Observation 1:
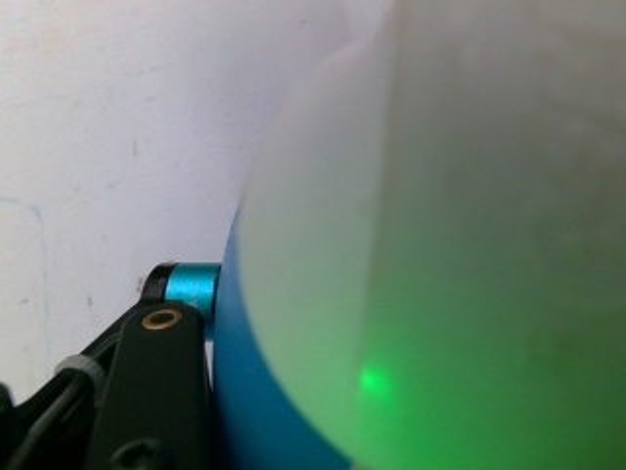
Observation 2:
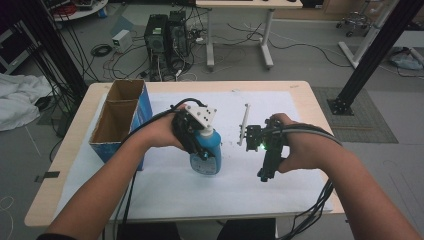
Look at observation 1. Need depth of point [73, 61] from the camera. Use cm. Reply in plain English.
The camera sees point [73, 61] at a depth of 33.6 centimetres.

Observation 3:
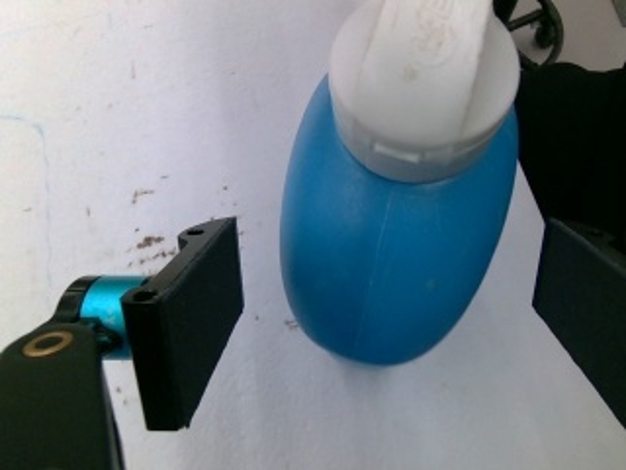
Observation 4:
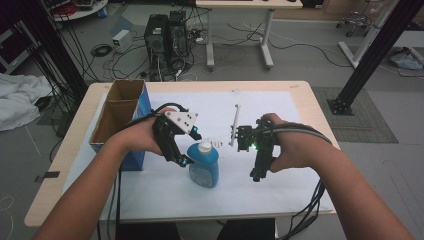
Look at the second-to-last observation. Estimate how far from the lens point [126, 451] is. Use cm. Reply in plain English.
From the lens, point [126, 451] is about 23.4 centimetres away.

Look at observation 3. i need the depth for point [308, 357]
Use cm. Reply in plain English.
From the look of it, point [308, 357] is 24.0 centimetres from the camera.

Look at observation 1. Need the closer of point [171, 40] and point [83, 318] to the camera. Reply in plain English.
Between point [171, 40] and point [83, 318], the one closer to the camera is point [83, 318].

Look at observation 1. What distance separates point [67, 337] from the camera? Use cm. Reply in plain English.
The z-distance from the camera to point [67, 337] is 26.1 centimetres.

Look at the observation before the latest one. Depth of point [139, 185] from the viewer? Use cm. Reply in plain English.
In camera coordinates, point [139, 185] has a depth of 28.5 centimetres.

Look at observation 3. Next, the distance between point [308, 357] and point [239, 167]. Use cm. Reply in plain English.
The vector from point [308, 357] to point [239, 167] has a length of 12.8 centimetres.

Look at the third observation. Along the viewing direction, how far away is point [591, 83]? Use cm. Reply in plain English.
The range from the camera to point [591, 83] is 38.4 centimetres.

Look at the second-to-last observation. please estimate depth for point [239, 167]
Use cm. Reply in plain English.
The depth of point [239, 167] is 28.1 centimetres.

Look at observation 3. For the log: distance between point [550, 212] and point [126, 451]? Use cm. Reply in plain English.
Measured in 3D, the distance from point [550, 212] to point [126, 451] is 37.4 centimetres.

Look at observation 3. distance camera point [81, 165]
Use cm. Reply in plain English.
Point [81, 165] lies at roughly 29.4 centimetres from the camera.

